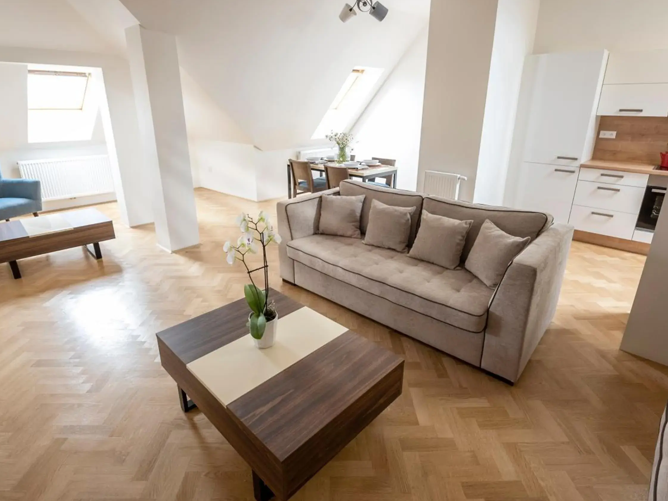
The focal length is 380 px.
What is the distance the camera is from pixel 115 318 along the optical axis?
2839mm

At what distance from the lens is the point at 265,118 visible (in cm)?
536

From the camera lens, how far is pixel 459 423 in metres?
1.88

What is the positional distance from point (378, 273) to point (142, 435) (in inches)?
62.6

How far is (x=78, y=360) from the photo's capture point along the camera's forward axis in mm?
2389

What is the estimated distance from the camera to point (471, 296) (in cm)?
218

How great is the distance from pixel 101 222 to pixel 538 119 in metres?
4.77

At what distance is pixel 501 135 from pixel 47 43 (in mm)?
4801

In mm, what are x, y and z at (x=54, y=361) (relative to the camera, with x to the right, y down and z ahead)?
(-1735, 692, 2375)

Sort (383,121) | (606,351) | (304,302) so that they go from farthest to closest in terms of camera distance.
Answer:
1. (383,121)
2. (304,302)
3. (606,351)

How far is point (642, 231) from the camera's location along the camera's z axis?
3811mm

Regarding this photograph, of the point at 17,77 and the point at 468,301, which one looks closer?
the point at 468,301

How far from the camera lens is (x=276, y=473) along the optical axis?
129 centimetres

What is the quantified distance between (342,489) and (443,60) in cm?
372

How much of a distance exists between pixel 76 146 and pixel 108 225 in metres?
2.53

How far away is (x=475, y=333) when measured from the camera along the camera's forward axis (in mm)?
2143

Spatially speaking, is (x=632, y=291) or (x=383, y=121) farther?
(x=383, y=121)

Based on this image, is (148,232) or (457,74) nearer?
(457,74)

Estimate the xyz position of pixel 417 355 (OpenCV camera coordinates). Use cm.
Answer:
(54, 67, 239)

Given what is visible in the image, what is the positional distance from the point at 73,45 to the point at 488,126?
172 inches

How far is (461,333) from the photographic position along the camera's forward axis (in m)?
2.19

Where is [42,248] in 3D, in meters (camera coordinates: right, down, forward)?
(-2.67, -0.02, 3.51)

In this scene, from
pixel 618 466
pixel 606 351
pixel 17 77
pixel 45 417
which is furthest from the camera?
pixel 17 77
